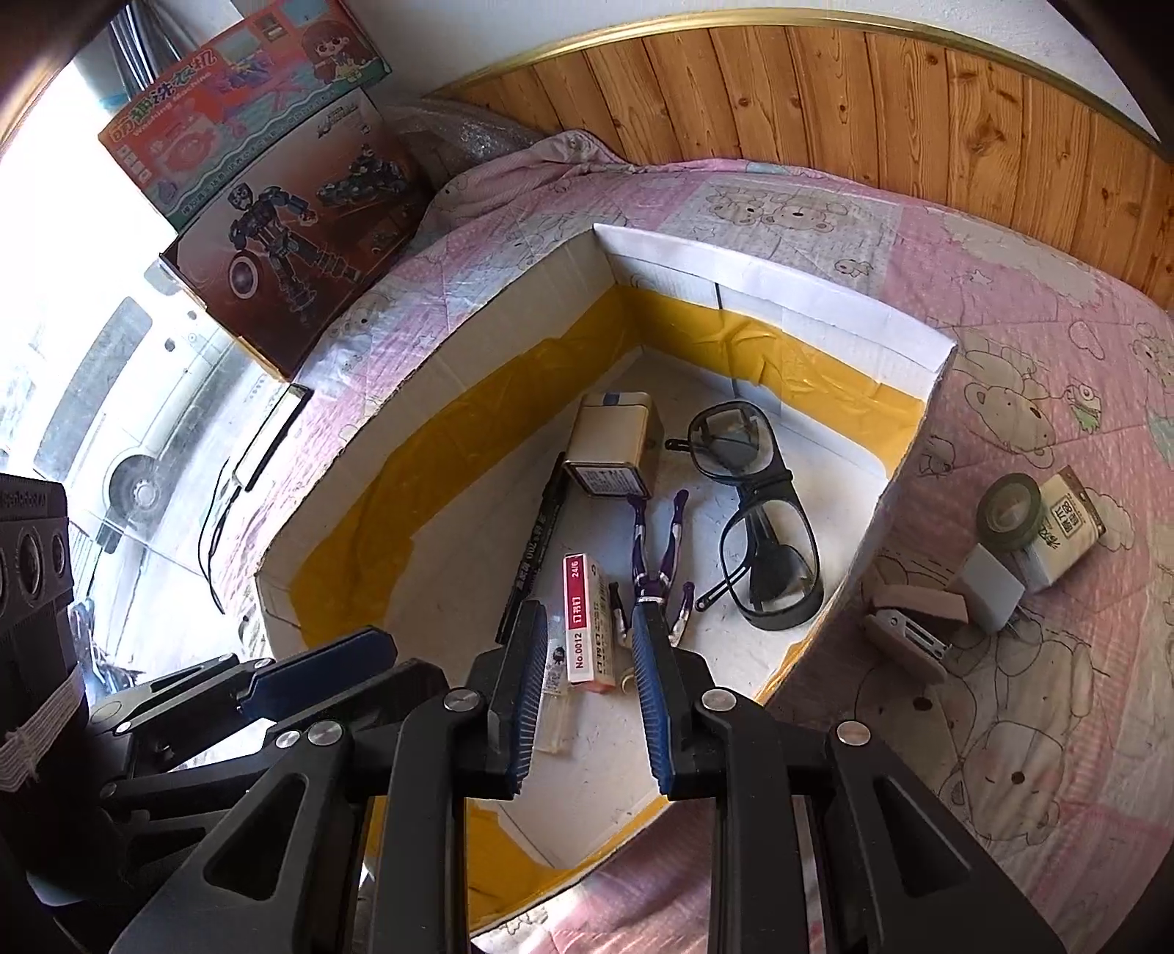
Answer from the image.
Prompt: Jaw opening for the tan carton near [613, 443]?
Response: About 5.1 centimeters.

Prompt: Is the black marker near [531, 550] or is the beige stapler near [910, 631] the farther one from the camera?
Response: The black marker.

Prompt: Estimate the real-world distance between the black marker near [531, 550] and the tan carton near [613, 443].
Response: About 8.4 centimeters.

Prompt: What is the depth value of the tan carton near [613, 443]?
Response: About 25.7 centimeters.

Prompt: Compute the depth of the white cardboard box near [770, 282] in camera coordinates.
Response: About 18.5 centimeters.

